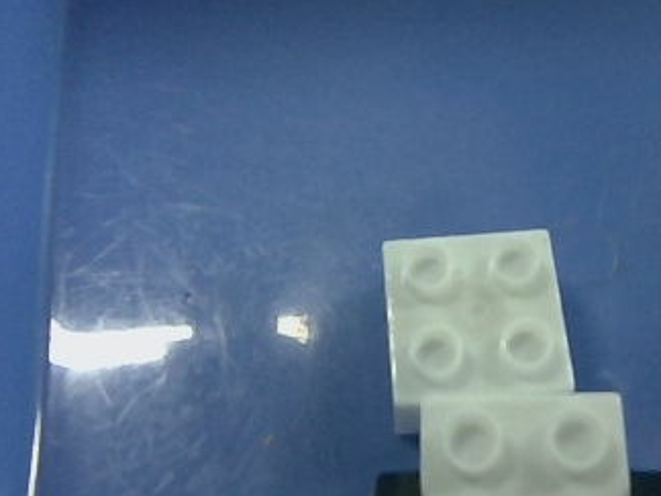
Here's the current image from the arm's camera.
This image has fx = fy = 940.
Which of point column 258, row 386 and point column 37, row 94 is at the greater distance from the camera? point column 37, row 94
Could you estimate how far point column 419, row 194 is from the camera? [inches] 8.1
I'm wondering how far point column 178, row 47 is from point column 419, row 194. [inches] 2.7
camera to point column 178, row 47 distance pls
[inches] 9.0
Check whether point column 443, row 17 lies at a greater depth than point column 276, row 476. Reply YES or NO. YES
